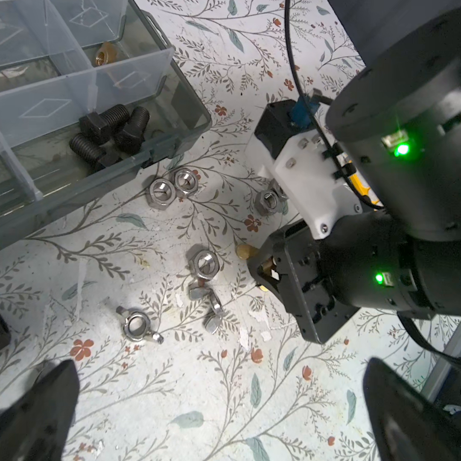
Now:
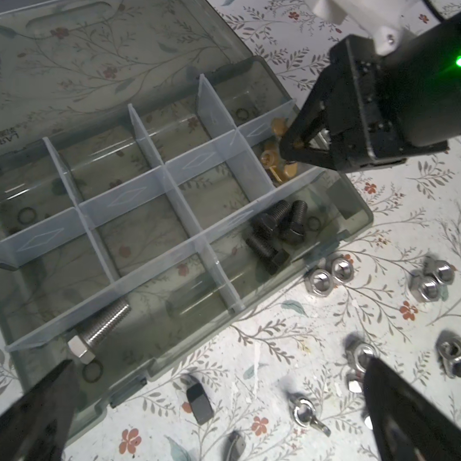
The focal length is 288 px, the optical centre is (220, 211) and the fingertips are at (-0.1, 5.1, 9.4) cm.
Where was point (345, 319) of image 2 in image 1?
[190, 232]
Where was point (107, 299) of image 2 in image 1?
out of view
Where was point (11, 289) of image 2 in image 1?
out of view
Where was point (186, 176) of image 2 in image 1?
out of view
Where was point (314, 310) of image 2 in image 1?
[155, 224]
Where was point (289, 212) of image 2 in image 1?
[127, 117]
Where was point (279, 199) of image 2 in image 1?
[114, 100]
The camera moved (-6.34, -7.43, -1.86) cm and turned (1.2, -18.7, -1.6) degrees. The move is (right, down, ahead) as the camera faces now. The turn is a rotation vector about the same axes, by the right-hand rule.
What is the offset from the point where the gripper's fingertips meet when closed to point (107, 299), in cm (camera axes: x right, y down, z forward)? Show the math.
In image 1: out of view, so can't triangulate
Depth ≈ 22.6 cm
Right of the camera ≈ -8.9 cm
Down from the camera ≈ 6.5 cm
Offset = (right, down, depth) - fingertips = (-8.9, 6.5, 22.6) - (-0.1, 5.1, 9.4) = (-8.8, 1.4, 13.2) cm
If I closed now, would that point be between the fingertips? no
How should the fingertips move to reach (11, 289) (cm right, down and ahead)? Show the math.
In image 1: out of view, so can't triangulate
Depth ≈ 22.8 cm
Right of the camera ≈ -16.6 cm
Down from the camera ≈ 5.8 cm
Offset = (right, down, depth) - fingertips = (-16.6, 5.8, 22.8) - (-0.1, 5.1, 9.4) = (-16.5, 0.7, 13.4) cm
If I closed now, would that point be between the fingertips? no
